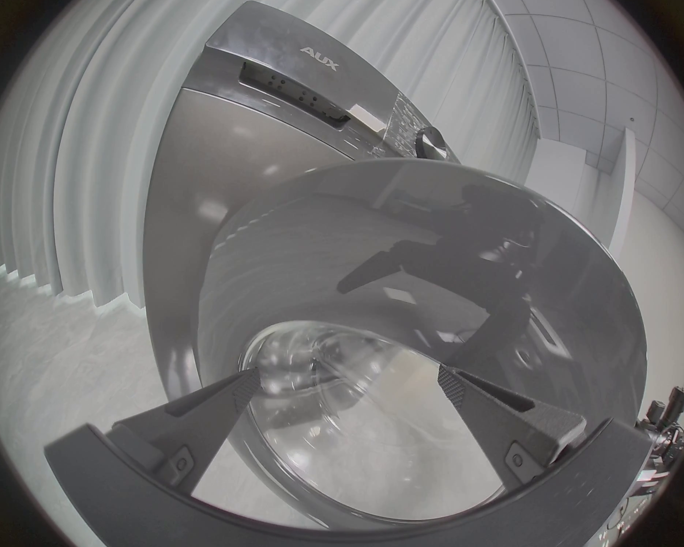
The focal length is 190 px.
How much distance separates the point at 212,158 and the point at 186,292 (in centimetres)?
15.6

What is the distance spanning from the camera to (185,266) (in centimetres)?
18.0

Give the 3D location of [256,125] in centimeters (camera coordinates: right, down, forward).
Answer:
(-8.3, -14.4, 14.7)

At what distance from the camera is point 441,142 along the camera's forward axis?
0.24m

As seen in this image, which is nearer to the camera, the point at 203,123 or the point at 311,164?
the point at 203,123

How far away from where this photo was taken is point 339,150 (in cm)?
19.3

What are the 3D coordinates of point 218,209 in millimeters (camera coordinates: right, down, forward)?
(-129, -67, 172)

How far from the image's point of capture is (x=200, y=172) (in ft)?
0.48

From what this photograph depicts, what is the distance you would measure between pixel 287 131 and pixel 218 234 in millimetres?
129

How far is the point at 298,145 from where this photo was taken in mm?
174

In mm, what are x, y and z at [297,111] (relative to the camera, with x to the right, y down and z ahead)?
(-45, -165, 154)

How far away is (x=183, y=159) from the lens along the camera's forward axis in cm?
13.2

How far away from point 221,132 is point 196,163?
1.47 inches

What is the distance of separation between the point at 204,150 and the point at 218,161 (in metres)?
0.02

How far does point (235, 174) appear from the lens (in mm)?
163

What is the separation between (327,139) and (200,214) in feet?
0.51

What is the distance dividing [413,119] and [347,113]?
10.9cm

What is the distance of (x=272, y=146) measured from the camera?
0.540 ft

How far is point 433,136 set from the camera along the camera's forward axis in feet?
0.75
